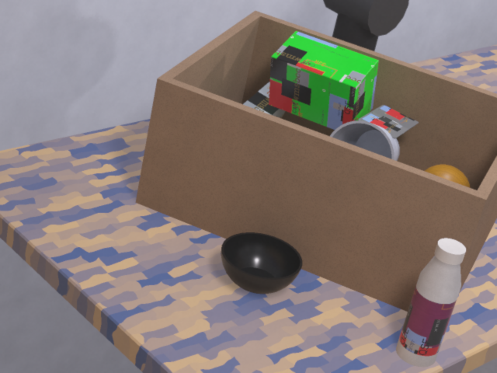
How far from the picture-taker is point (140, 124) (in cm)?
162.5

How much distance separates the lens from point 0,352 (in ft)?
6.39

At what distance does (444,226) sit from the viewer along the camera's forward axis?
1292mm

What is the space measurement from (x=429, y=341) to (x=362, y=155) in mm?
215

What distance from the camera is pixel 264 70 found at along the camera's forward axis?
162.8 centimetres

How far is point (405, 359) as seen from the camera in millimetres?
1267

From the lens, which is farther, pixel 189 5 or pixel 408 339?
pixel 189 5

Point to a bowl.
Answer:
(260,262)

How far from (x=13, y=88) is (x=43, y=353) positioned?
0.55 metres

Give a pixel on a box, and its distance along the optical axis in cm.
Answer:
(321, 81), 147.5 cm

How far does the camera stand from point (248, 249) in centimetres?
136.4

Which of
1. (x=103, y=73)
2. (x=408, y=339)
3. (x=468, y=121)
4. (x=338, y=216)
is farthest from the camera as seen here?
(x=103, y=73)

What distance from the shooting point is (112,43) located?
1.77 meters

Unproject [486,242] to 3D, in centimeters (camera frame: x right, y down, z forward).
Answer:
(31.0, 7.3, 153.0)

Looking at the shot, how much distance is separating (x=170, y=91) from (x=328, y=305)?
306mm

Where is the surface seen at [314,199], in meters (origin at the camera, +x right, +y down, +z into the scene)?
(0.076, 0.015, 1.343)

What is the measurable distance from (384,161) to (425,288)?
0.15 metres

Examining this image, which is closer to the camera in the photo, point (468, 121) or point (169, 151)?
point (169, 151)

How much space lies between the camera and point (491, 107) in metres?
1.52
